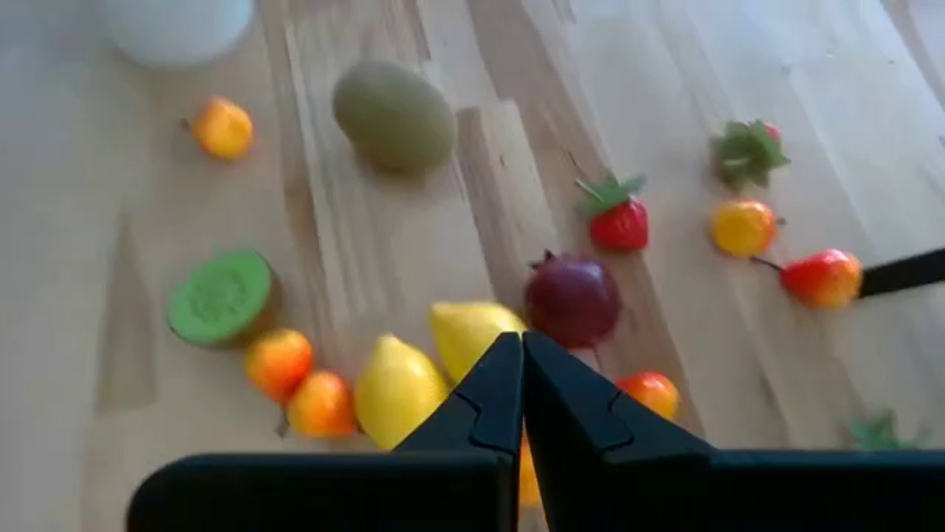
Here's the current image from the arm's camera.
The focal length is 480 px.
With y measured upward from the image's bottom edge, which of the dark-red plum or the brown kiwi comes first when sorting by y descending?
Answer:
the brown kiwi
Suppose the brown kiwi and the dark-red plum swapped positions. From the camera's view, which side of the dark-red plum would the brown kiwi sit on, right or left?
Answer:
right
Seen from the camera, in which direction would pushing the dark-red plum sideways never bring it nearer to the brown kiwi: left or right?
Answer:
right
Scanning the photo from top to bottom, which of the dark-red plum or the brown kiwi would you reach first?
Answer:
the brown kiwi
